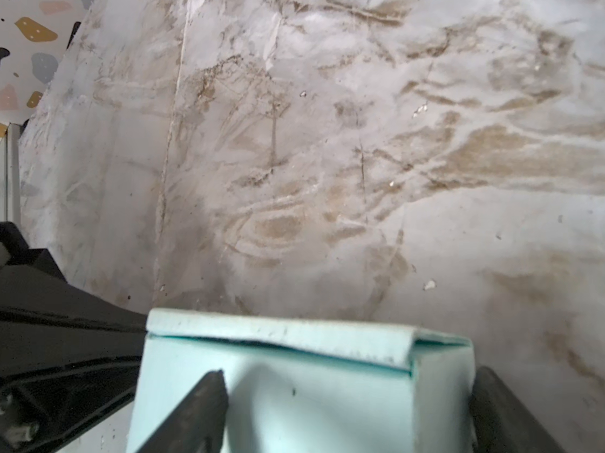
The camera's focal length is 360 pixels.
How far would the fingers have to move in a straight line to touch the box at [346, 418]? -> Straight-line range from the fingertips to the box at [346, 418]: 0.7 inches.
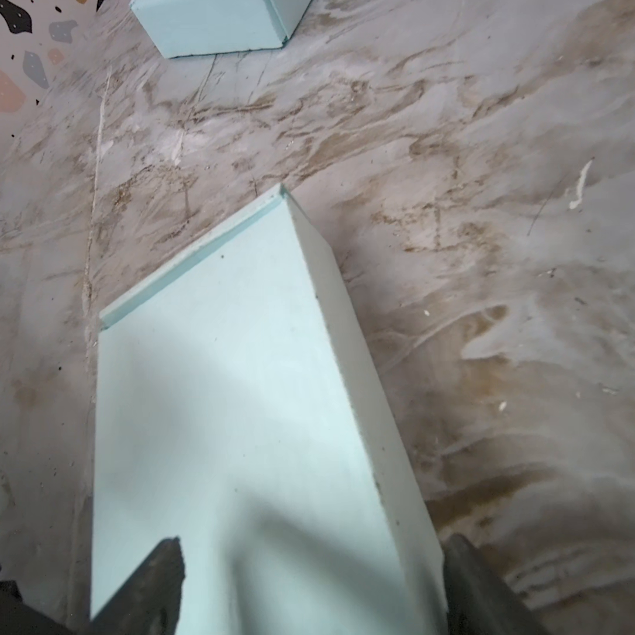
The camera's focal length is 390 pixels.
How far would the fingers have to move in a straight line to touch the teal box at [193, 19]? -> Straight-line range from the fingertips to the teal box at [193, 19]: 13.0 inches.
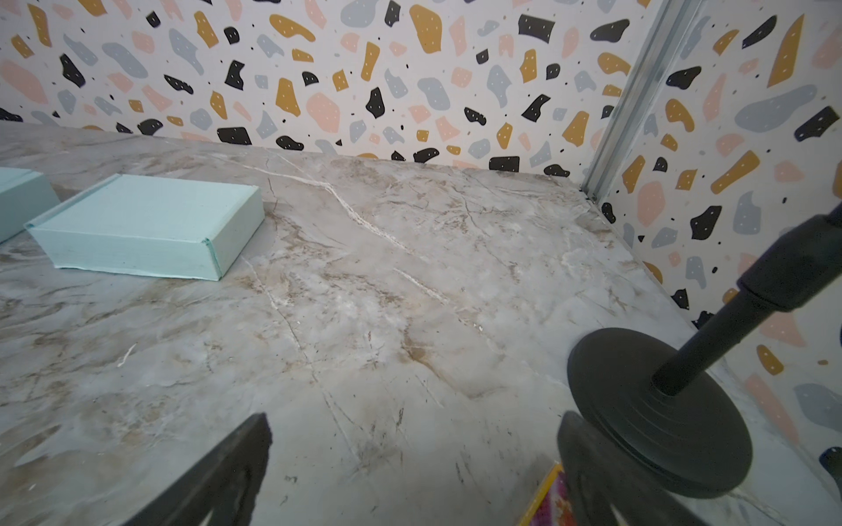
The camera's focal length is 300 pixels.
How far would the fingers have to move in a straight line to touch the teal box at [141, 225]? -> Straight-line range from the fingertips to the teal box at [141, 225]: 12.4 inches.
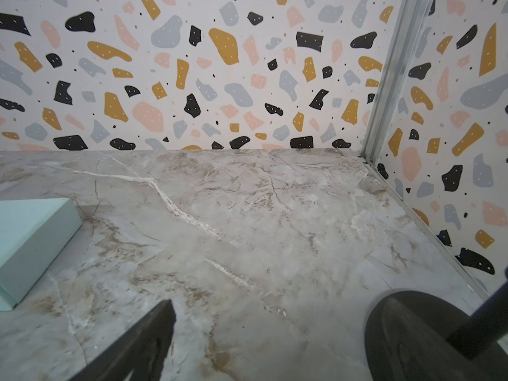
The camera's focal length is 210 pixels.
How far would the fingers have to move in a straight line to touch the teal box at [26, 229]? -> Straight-line range from the fingertips to the teal box at [26, 229]: 11.1 inches.
